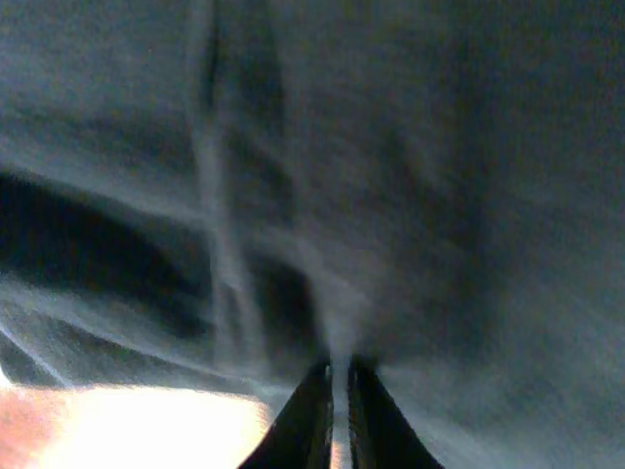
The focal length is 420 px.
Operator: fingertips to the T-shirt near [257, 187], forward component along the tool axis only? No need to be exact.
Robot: Approx. 1cm.
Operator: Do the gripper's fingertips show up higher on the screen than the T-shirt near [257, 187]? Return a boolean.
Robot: False.
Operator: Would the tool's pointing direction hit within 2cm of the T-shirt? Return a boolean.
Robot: False
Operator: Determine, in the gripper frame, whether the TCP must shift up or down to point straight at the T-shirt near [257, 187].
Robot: Up.
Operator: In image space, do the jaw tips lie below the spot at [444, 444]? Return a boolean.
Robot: False.
